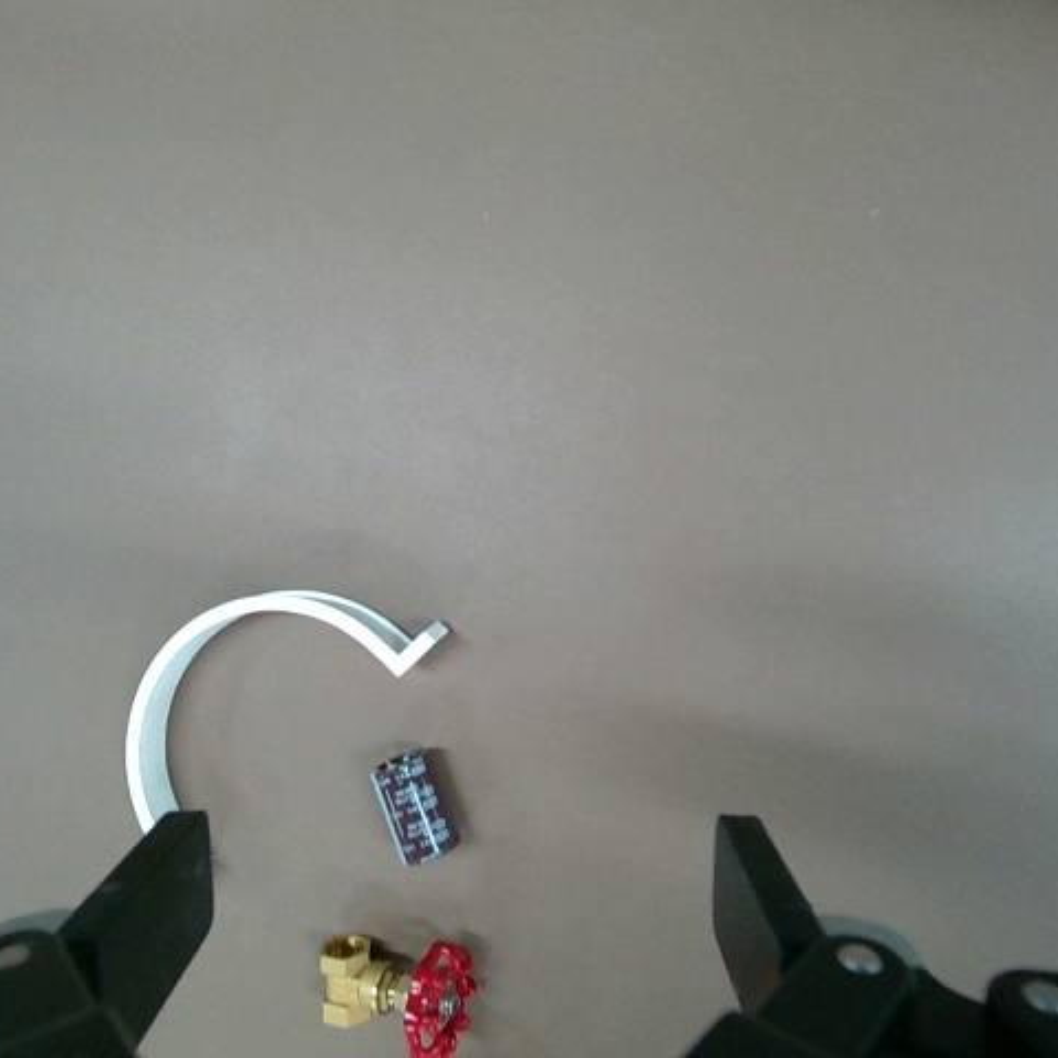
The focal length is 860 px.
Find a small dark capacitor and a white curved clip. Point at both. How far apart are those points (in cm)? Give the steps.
Small dark capacitor: at (419, 807), depth ≈ 39.5 cm
White curved clip: at (159, 706), depth ≈ 42.9 cm
Offset across the image ≈ 14.1 cm
Depth offset = 42.9 − 39.5 = 3.4 cm
Straight-line distance = √(offset across the image² + depth offset²) = √(14.1² + 3.4²) = 14.5 cm
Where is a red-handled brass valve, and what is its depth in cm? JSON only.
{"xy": [411, 992], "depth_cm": 38.0}
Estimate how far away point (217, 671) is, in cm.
43.5
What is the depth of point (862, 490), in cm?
38.4
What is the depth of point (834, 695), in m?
0.39
